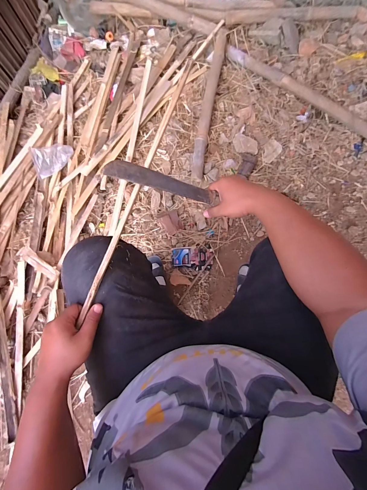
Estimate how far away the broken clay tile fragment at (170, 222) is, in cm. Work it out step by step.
Edge pixels: (163, 212), (174, 235)
Real size ~ 9.5 cm
Size in the image = sqrt((174 - 163)**2 + (235 - 212)**2) = 25 px
Focal length ~ 240 px
Distance = focal length * real size / size in the image = 240 * 9.5 / 25 = 91.2 cm
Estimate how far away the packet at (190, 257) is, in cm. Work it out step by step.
Edge pixels: (171, 258), (213, 258)
Real size ~ 15.0 cm
Size in the image = 213 - 171 = 42 px
Distance = focal length * real size / size in the image = 240 * 15.0 / 42 = 85.7 cm
